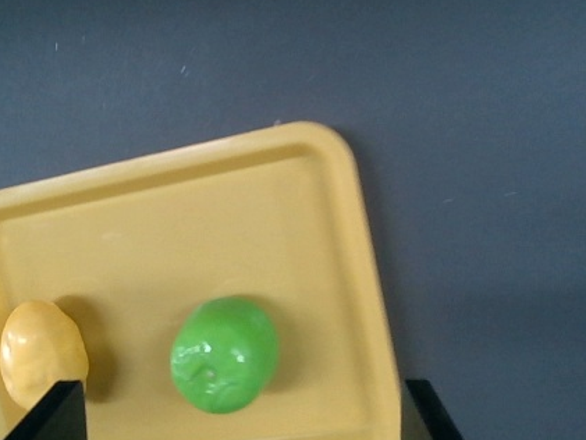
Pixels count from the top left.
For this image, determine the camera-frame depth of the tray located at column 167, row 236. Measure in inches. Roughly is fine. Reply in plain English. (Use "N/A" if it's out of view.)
About 16 inches from the camera.
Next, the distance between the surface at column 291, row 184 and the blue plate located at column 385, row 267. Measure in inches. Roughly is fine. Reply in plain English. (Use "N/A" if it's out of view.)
N/A
